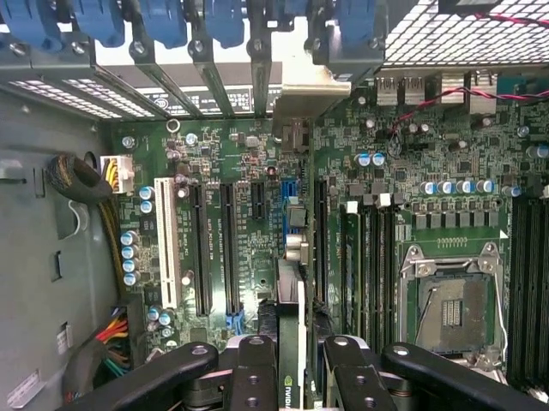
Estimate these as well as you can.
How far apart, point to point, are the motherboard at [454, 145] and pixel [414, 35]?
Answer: 103 mm.
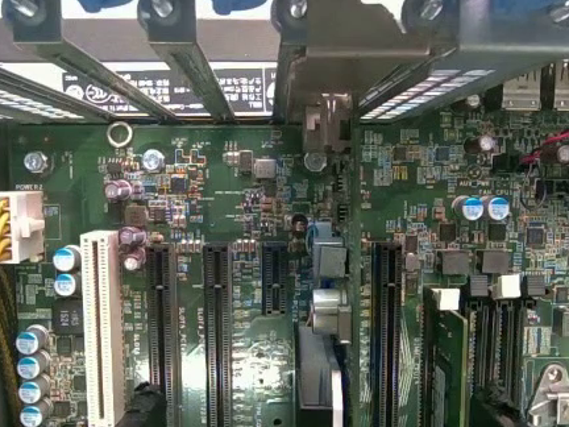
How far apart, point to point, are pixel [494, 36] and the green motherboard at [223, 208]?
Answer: 124 mm.
